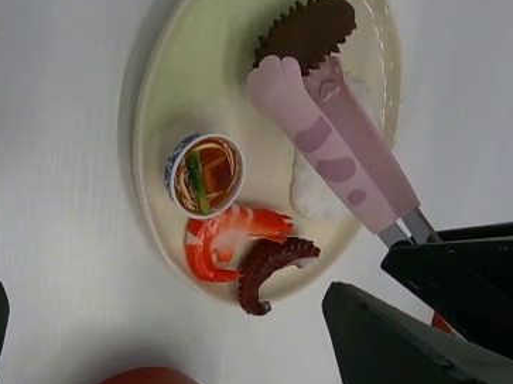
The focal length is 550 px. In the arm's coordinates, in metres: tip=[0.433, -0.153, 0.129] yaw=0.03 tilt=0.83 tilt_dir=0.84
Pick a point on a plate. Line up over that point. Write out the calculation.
Plate: at (199, 64)
Going straight down, the gripper lands at: (7, 204)
Offset right in the picture ≈ 0.098 m
Offset up in the picture ≈ 0.058 m
Picture right, in the arm's axes = (cos(yaw), sin(yaw)) = (cos(0.03), sin(0.03)) = (1.000, 0.030)
Picture up, in the arm's axes = (-sin(yaw), cos(yaw)) = (-0.030, 1.000)
Move = offset right × picture right + offset up × picture up = 0.098 × (1.000, 0.030) + 0.058 × (-0.030, 1.000) = (0.096, 0.061) m
Goal = tip + move = (0.433, -0.153) + (0.096, 0.061) = (0.529, -0.092) m
Length of the move = √(0.096² + 0.061²) = 0.114 m
Lined up before moving (within 0.02 m)? 0.114 ≥ 0.02, so no
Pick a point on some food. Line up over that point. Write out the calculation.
Food: at (266, 256)
Going straight down, the gripper lands at: (7, 204)
Offset right in the picture ≈ 0.142 m
Offset up in the picture ≈ -0.048 m
Picture right, in the arm's axes = (cos(yaw), sin(yaw)) = (cos(0.03), sin(0.03)) = (1.000, 0.030)
Picture up, in the arm's axes = (-sin(yaw), cos(yaw)) = (-0.030, 1.000)
Move = offset right × picture right + offset up × picture up = 0.142 × (1.000, 0.030) + (-0.048) × (-0.030, 1.000) = (0.143, -0.044) m
Goal = tip + move = (0.433, -0.153) + (0.143, -0.044) = (0.576, -0.197) m
Length of the move = √(0.143² + (-0.044)²) = 0.150 m
Lined up before moving (within 0.02 m)? 0.150 ≥ 0.02, so no
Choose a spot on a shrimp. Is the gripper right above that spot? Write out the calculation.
Shrimp: at (212, 240)
Going straight down, the gripper lands at: (7, 204)
Offset right in the picture ≈ 0.104 m
Offset up in the picture ≈ -0.032 m
Picture right, in the arm's axes = (cos(yaw), sin(yaw)) = (cos(0.03), sin(0.03)) = (1.000, 0.030)
Picture up, in the arm's axes = (-sin(yaw), cos(yaw)) = (-0.030, 1.000)
Move = offset right × picture right + offset up × picture up = 0.104 × (1.000, 0.030) + (-0.032) × (-0.030, 1.000) = (0.105, -0.029) m
Goal = tip + move = (0.433, -0.153) + (0.105, -0.029) = (0.538, -0.182) m
Length of the move = √(0.105² + (-0.029)²) = 0.109 m
Lined up (within 0.02 m)? 0.109 ≥ 0.02, so no
